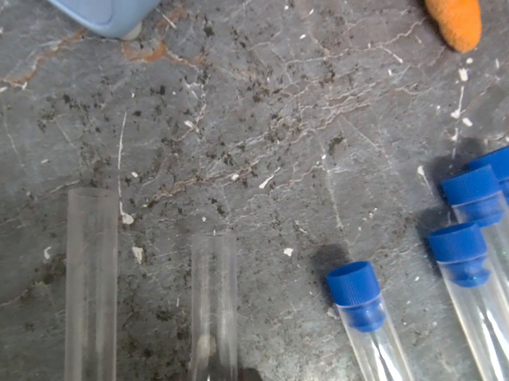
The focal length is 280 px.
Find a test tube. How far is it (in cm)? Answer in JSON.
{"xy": [352, 280], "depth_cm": 9.6}
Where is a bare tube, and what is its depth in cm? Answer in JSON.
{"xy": [214, 356], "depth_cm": 10.0}
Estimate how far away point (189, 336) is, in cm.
10.0
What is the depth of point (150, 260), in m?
0.102
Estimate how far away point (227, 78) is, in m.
0.112
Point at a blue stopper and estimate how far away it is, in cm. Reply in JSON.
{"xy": [507, 162], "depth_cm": 10.9}
